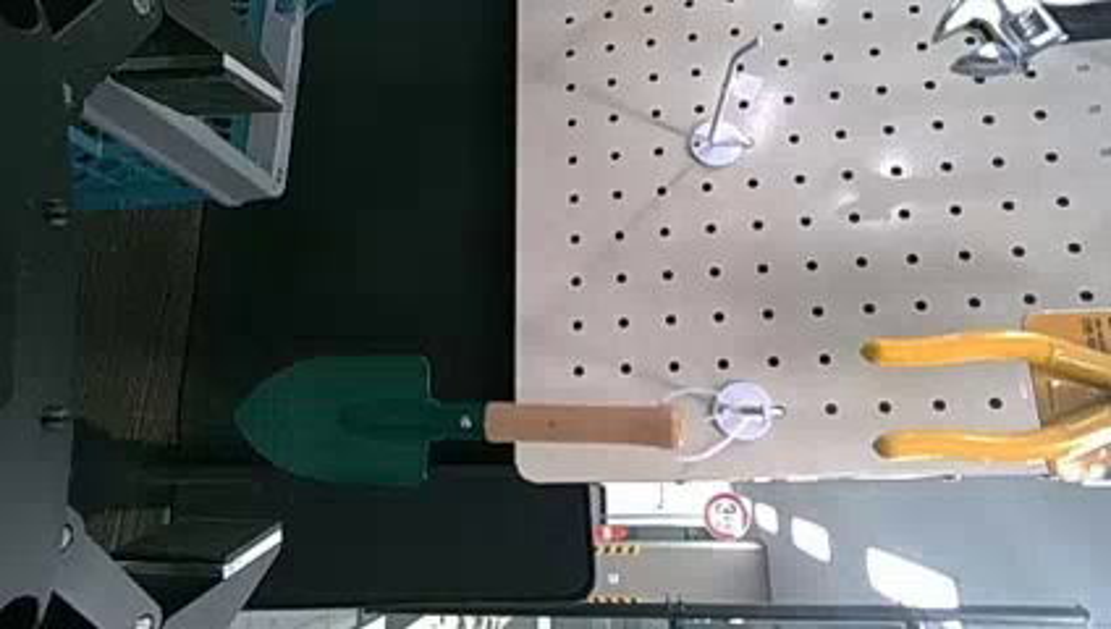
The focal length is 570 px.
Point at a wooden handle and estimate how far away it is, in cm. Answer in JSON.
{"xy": [583, 425], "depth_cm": 25.2}
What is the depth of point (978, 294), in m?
0.324
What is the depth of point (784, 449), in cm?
32.0
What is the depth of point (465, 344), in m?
0.387
